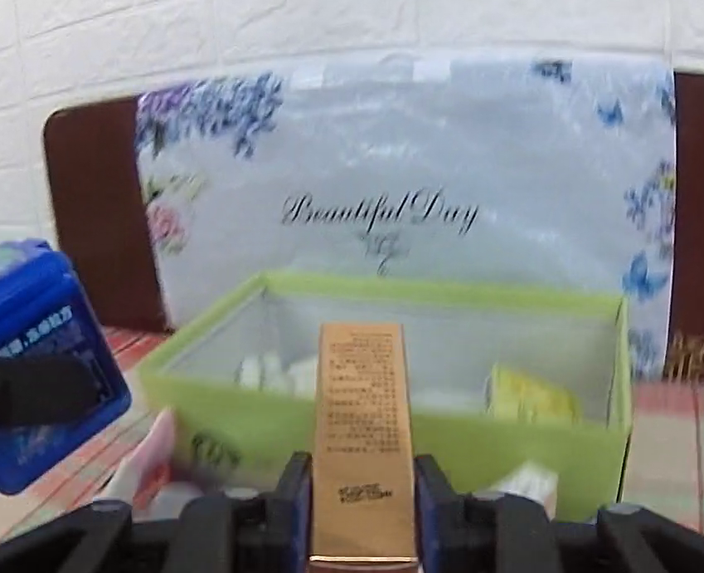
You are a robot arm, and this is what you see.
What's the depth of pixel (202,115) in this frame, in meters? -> 0.543
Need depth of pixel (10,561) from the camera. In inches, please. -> 2.7
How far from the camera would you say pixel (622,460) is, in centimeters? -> 25.7
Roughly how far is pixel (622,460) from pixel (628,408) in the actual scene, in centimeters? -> 2.6
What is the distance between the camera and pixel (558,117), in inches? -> 17.0
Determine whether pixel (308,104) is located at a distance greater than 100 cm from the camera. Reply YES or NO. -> NO
